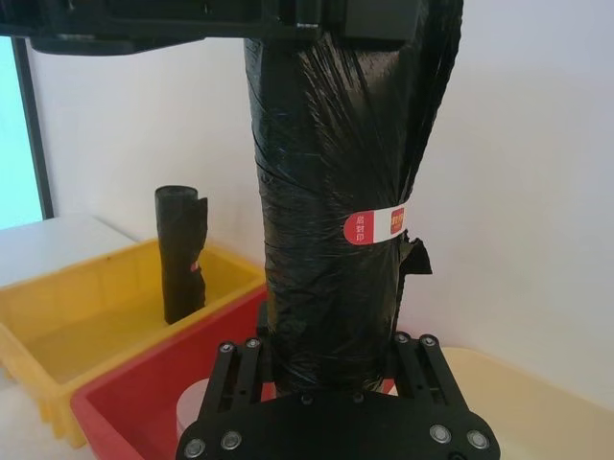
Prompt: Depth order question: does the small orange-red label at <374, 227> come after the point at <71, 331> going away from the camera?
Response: no

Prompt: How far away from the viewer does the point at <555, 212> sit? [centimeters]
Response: The camera is 28.4 cm from the point at <555, 212>.

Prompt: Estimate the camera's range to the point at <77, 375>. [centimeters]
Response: 37.1 cm, roughly.

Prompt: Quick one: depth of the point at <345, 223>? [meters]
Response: That's 0.113 m.

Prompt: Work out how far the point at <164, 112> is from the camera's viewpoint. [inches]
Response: I'd estimate 20.9 in.

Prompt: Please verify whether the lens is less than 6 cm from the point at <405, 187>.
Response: no

